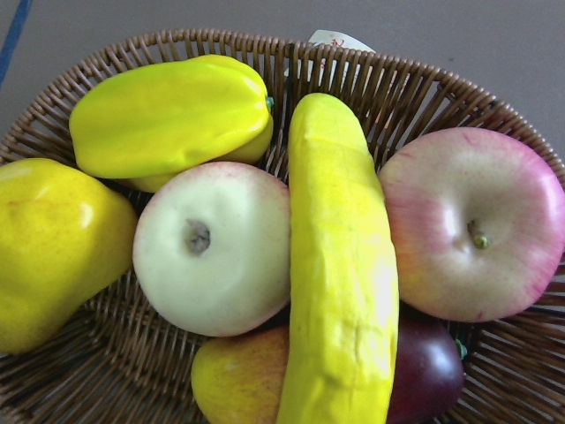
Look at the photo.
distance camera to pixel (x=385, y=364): 13.1 cm.
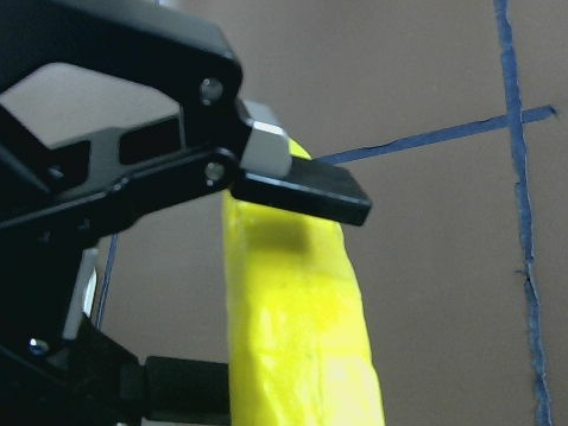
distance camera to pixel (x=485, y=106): 40.4 cm.
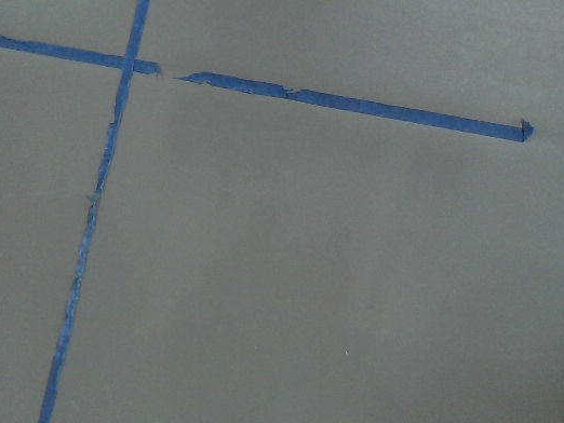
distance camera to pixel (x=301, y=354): 36.2 cm.
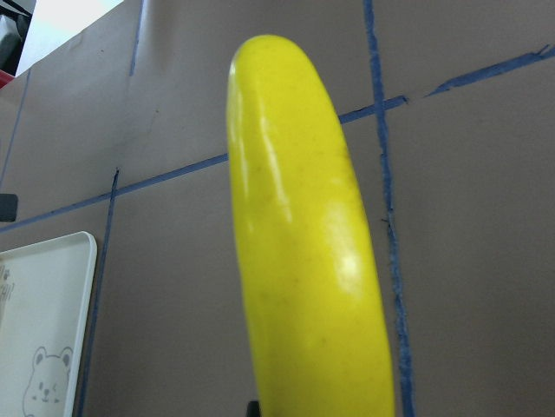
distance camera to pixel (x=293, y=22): 47.3 cm.
